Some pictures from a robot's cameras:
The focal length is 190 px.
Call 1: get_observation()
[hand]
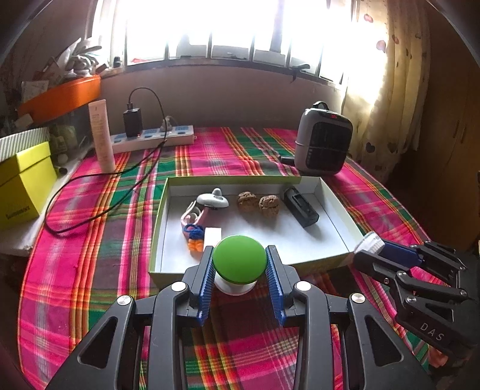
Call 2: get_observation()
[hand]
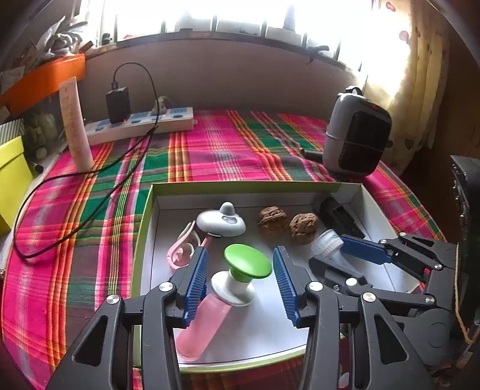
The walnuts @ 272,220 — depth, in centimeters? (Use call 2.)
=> 15.7
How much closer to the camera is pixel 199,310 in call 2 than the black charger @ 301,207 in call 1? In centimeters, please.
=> 14.8
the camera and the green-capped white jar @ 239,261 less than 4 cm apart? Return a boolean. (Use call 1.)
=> false
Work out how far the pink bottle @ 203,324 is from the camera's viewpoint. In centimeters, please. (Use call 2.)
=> 9.1
